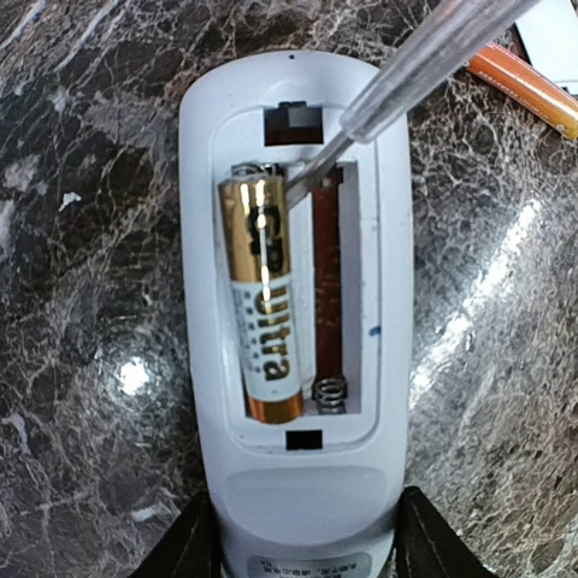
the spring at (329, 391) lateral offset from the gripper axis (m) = 0.003 to the right
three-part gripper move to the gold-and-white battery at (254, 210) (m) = 0.009 to the left, 0.073 up, 0.002 back
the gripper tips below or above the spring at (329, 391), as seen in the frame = below
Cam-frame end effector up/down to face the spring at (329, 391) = up
